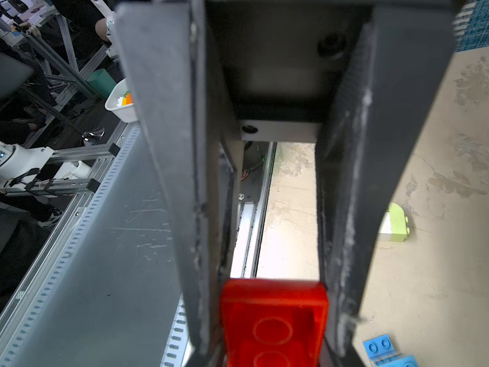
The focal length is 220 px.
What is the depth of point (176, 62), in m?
0.047
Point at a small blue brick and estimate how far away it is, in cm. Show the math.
Location: (379, 347)
Edge pixels: (366, 352), (391, 343)
Size in the image = sqrt((391 - 366)**2 + (352 - 343)**2) = 27 px
Actual size ~ 3.2 cm
Depth = focal length * actual size / size in the image = 220 * 3.2 / 27 = 26.1 cm
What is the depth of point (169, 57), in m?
0.047
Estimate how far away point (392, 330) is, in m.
0.286
